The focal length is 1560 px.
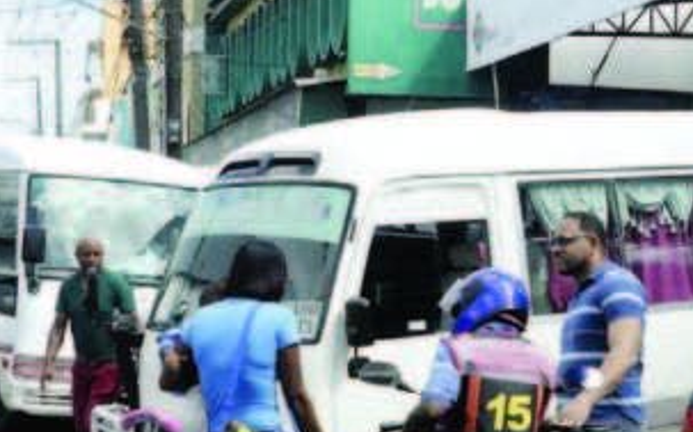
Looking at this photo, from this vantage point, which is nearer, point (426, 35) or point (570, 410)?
point (570, 410)

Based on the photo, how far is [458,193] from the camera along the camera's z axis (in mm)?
9306

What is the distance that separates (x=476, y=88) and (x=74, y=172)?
52.8 feet

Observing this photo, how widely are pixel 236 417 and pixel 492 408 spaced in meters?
1.12

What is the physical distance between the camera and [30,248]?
44.1 ft

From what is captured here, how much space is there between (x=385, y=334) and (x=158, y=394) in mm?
1402

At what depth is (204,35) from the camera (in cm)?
5612

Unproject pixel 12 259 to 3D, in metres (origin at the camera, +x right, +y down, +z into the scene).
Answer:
(-3.00, 0.39, 14.41)

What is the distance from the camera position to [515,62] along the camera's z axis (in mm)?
29708

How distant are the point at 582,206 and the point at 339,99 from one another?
2260 cm

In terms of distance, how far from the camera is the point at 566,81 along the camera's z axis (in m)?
30.7

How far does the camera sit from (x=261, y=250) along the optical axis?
238 inches

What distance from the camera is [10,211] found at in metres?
14.6

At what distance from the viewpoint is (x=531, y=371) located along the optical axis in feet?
17.8

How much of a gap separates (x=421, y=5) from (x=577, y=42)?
11.3 feet

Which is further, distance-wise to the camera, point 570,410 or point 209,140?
point 209,140

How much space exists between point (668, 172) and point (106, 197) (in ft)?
21.0

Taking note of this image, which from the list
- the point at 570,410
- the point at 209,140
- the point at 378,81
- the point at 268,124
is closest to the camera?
the point at 570,410

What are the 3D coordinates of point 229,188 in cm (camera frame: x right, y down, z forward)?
(-73, -17, 993)

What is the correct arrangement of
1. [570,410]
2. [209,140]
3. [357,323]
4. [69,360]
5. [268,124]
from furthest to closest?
[209,140]
[268,124]
[69,360]
[357,323]
[570,410]

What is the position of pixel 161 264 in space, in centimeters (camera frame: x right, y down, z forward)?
(-170, 44, 1457)

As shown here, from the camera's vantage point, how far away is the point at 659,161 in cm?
1013

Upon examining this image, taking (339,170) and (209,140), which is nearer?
(339,170)
